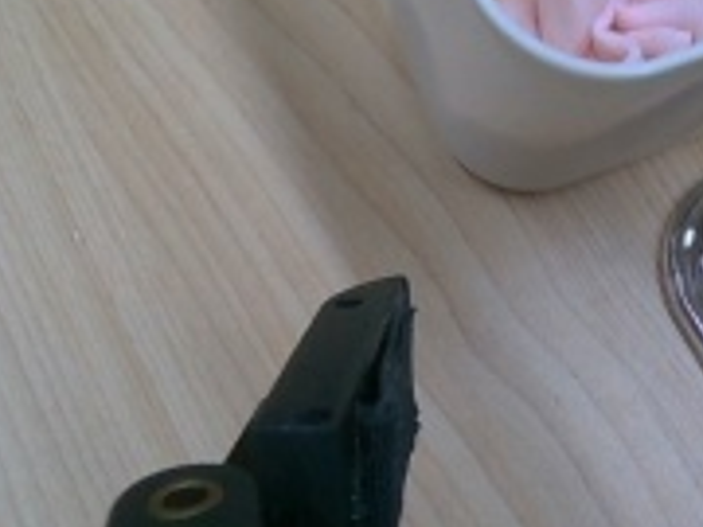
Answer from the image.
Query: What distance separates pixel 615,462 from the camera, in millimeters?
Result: 202 mm.
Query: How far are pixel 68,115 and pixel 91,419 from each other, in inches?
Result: 2.9 in.
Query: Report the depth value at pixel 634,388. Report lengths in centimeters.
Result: 20.7 cm.
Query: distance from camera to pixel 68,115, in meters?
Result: 0.222 m.
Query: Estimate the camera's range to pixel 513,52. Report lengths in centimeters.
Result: 14.8 cm.
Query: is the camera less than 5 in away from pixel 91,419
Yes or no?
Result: No.
